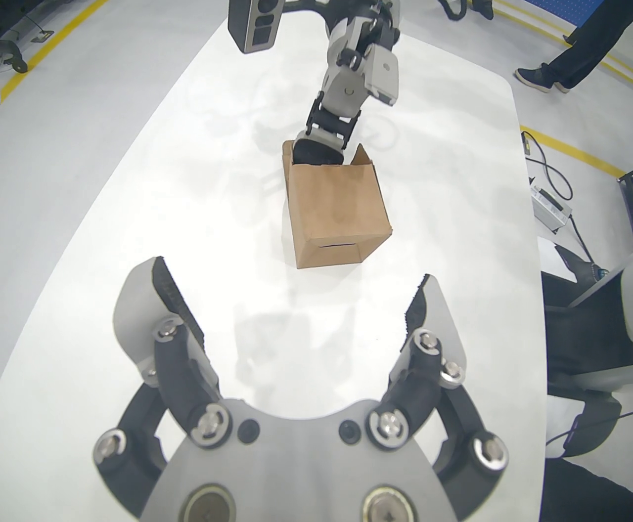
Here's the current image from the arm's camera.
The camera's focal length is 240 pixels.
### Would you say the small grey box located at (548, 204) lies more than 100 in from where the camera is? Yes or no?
no

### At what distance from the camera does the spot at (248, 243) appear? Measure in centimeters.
27.6 cm

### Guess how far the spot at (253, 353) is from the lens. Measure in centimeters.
23.7 cm

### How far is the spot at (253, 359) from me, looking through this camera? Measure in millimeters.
235 mm

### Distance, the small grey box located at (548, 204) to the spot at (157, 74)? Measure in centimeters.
207.5 cm

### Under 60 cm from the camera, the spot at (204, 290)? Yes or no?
yes

